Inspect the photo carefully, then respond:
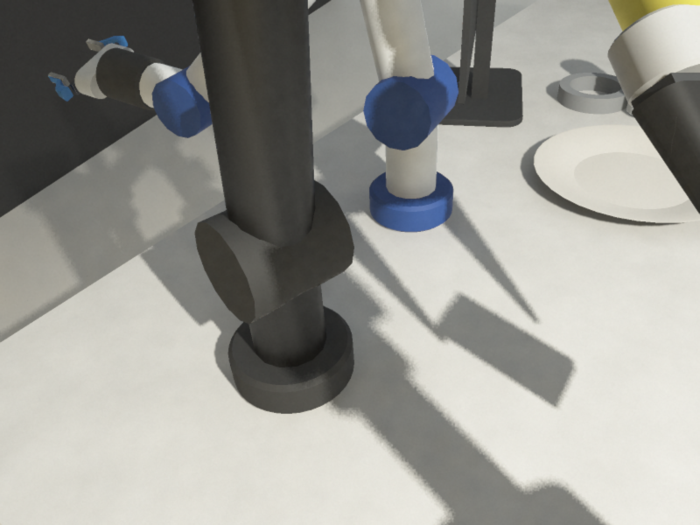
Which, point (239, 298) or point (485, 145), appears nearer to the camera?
point (239, 298)

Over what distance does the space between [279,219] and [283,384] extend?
5.83 inches

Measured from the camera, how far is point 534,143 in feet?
2.758

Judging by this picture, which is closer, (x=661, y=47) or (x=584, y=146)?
(x=661, y=47)

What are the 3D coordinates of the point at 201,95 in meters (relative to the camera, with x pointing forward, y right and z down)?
(0.724, -0.180, -0.203)

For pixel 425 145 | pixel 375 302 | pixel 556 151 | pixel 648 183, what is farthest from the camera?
pixel 556 151

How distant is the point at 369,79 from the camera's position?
3555 mm

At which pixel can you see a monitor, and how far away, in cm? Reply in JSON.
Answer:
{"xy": [502, 83], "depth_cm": 99.0}

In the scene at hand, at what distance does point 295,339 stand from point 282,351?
0.017 meters

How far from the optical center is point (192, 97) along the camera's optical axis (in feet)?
2.344

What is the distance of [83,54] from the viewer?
277.2 centimetres

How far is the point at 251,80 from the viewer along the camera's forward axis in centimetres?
32.7

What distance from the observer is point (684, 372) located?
504 mm

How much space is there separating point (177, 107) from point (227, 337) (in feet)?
1.070

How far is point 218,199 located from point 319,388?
218.2 cm

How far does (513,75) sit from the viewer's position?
1.014m

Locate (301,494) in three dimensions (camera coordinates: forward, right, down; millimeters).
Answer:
(434, -35, 169)

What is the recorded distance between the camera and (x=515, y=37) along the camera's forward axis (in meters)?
1.199
